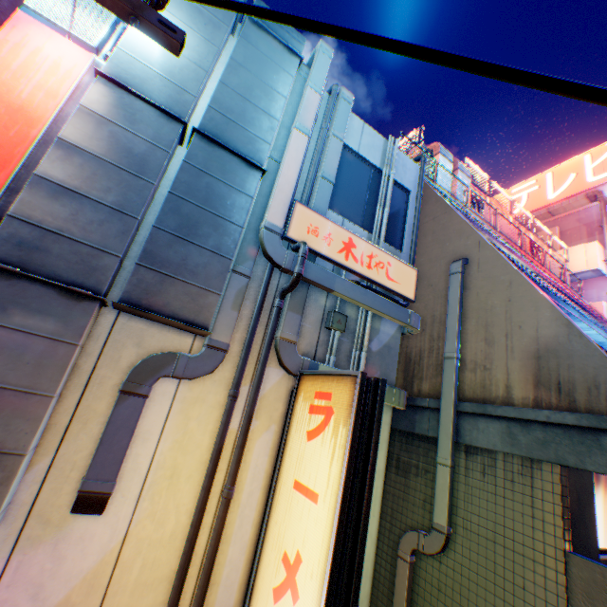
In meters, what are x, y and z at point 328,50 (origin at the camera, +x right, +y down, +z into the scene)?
(0.48, -4.85, 5.82)

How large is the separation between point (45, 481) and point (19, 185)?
3.06 metres

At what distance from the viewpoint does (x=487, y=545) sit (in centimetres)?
500

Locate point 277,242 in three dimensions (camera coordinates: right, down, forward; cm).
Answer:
(-38, -90, 446)

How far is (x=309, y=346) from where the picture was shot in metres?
4.85

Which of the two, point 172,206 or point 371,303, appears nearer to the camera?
point 172,206

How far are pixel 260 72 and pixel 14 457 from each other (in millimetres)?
5723

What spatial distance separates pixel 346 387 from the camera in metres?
3.34

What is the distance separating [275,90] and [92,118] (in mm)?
2746

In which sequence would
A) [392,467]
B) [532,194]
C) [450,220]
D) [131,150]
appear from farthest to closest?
1. [532,194]
2. [450,220]
3. [392,467]
4. [131,150]

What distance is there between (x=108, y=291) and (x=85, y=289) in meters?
0.32

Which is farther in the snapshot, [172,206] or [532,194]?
[532,194]

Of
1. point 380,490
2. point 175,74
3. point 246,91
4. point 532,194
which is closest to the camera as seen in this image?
point 175,74

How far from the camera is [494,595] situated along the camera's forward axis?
4.71m

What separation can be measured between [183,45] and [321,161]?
4356mm

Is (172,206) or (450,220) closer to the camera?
(172,206)

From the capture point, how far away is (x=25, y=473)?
9.77 feet

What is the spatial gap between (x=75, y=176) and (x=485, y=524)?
7.76m

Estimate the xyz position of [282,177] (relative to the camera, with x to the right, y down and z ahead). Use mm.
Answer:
(-332, -1952, 4715)

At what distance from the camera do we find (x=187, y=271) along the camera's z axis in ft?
12.0

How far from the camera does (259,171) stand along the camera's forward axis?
14.5 feet

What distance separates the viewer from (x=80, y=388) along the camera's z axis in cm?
331

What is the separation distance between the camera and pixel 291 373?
4.38 meters
